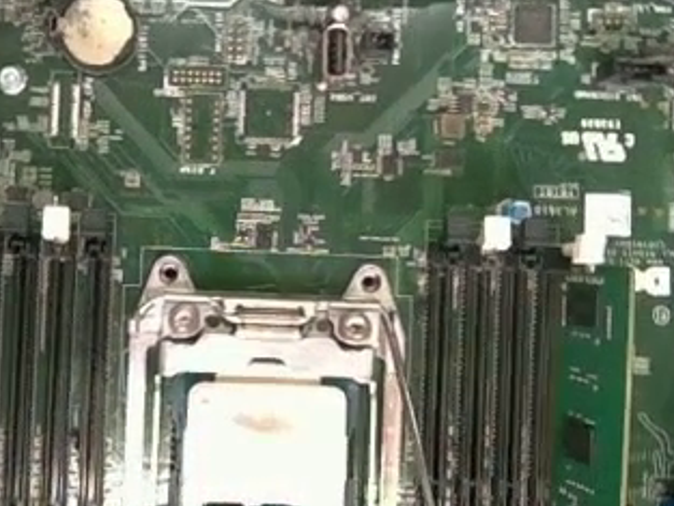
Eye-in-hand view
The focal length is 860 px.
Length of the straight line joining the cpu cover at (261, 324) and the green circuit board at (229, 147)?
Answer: 0.050m
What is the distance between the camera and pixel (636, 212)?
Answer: 0.255m
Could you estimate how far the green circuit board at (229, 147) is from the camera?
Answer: 0.236m
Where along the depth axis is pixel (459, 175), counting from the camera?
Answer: 0.246m
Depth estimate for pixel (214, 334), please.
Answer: 0.230m
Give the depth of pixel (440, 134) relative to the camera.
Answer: 0.244m
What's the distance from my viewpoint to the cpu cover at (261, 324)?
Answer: 0.232m
